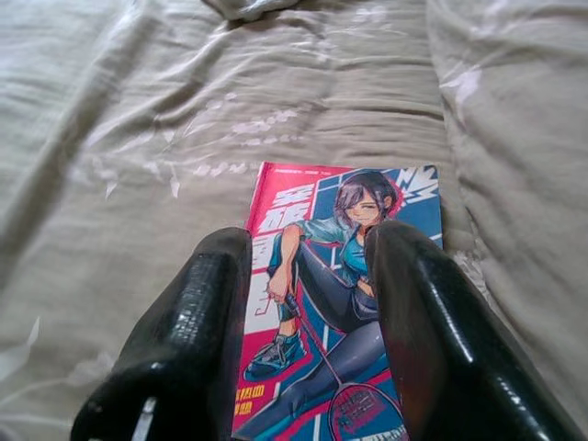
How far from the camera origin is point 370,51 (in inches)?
17.19

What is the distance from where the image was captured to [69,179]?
0.342 m

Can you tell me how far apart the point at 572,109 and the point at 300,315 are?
22.0cm

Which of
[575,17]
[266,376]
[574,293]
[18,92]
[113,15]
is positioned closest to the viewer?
[574,293]

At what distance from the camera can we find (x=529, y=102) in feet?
0.829

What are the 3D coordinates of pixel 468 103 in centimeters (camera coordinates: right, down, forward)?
(14.6, -9.2, 30.0)

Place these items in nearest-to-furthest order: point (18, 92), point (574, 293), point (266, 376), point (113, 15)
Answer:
point (574, 293), point (266, 376), point (18, 92), point (113, 15)

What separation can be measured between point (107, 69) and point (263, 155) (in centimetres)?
23.1

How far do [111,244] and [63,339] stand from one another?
0.078 m

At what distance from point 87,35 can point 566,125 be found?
0.527 metres

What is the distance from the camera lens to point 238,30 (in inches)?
18.49

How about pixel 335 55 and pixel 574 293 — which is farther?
pixel 335 55

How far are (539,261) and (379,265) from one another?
0.544 feet

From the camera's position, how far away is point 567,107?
9.24 inches

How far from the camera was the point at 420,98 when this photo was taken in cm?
38.3

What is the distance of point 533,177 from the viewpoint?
0.749 feet

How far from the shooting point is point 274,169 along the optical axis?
33.0 centimetres

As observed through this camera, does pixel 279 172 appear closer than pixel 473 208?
No

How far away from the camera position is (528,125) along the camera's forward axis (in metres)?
0.245

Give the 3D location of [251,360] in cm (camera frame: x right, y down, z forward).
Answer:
(-2.5, 9.2, 23.4)

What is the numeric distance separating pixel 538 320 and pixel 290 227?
0.171 m

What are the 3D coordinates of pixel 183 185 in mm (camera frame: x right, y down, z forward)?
(-98, -28, 337)
